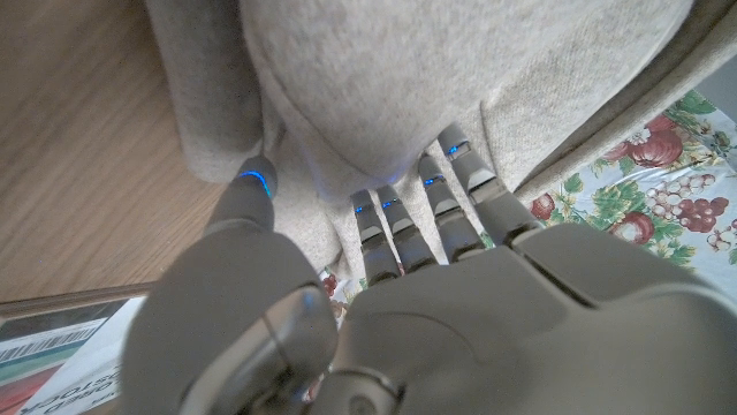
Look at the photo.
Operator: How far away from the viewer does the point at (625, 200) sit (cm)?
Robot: 47.4 cm or so.
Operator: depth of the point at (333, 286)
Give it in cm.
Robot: 57.7 cm.
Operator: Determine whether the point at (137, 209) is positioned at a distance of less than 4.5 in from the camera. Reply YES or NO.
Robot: NO
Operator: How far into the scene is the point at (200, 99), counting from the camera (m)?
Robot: It's 0.121 m away.
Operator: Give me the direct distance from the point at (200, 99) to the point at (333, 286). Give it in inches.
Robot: It comes to 19.4 in.
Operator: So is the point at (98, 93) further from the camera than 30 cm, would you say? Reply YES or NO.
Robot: NO
